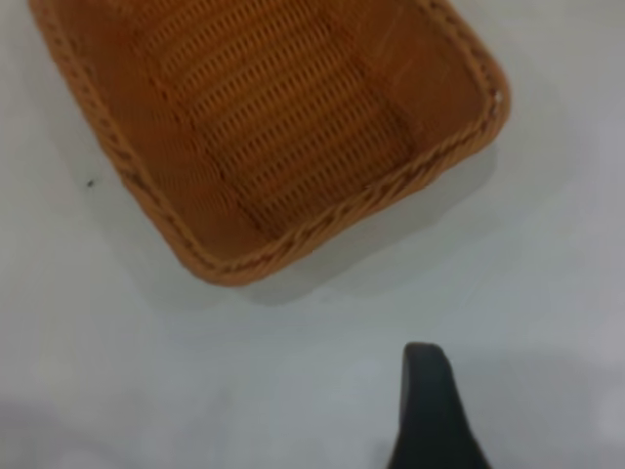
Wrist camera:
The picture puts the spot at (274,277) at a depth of 38.9 centimetres.
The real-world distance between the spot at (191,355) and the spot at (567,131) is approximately 28.3 centimetres.
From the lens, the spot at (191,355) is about 38.3 centimetres away.
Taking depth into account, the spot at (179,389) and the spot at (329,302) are 11.0 centimetres apart.
